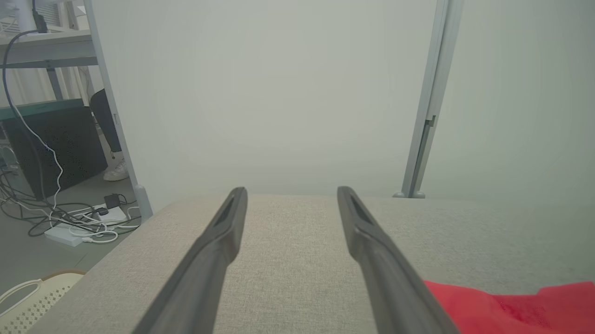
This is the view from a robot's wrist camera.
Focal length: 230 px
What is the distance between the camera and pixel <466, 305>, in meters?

Pixel <466, 305> sits about 0.216 m away.

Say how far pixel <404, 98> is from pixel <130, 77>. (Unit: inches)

Looks like 33.2 in.

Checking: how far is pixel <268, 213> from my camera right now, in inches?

It's about 17.1 in away.

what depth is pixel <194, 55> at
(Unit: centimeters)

It's roughly 65.5 cm from the lens.

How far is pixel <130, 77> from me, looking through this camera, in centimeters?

It's 68.1 cm away.

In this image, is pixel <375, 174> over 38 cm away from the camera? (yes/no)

Yes.

